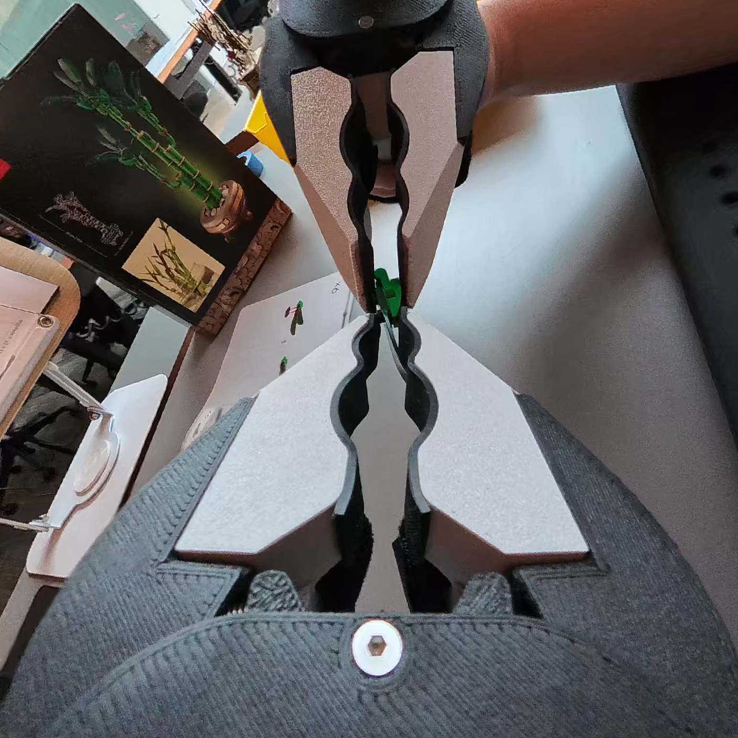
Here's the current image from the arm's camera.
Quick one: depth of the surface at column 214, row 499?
Around 3.0 inches.
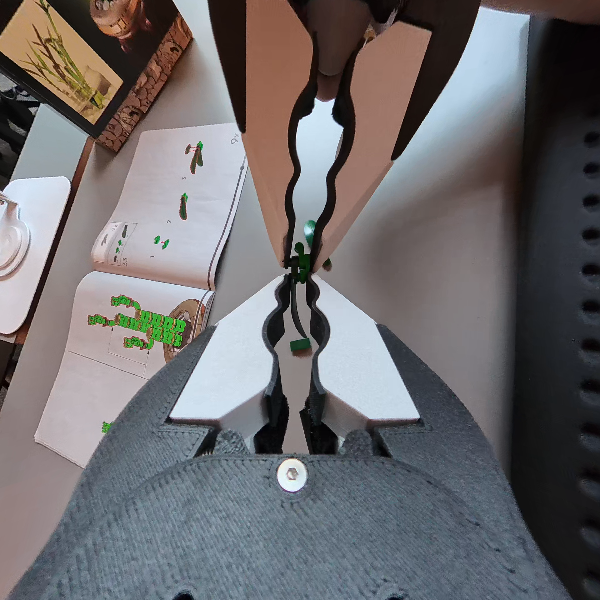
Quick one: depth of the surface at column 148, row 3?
Around 11.4 inches.
